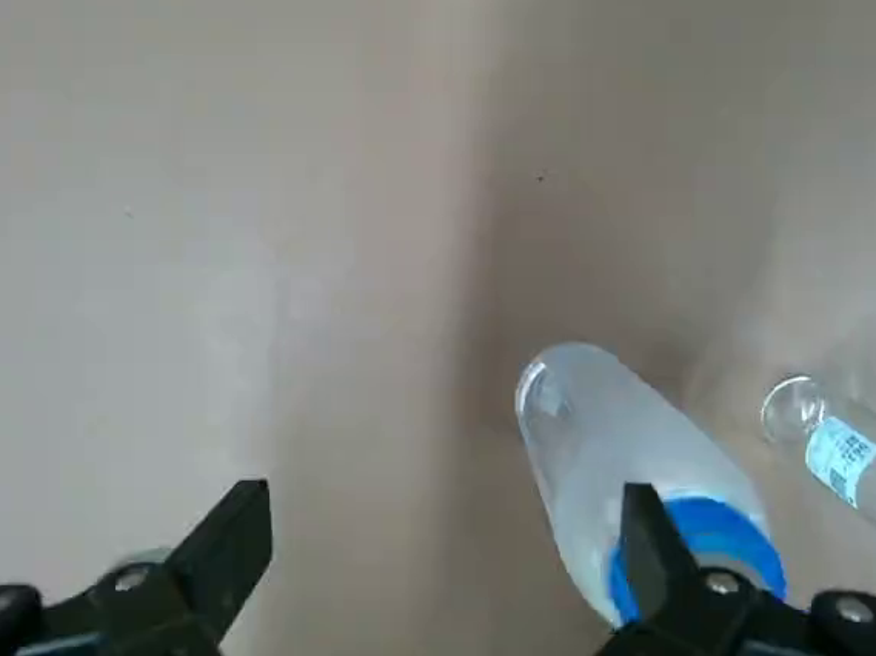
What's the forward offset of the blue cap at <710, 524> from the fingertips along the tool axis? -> 59 mm
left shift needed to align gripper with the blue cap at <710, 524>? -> No
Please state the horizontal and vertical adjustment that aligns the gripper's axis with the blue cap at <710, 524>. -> 91 mm to the right and 40 mm down
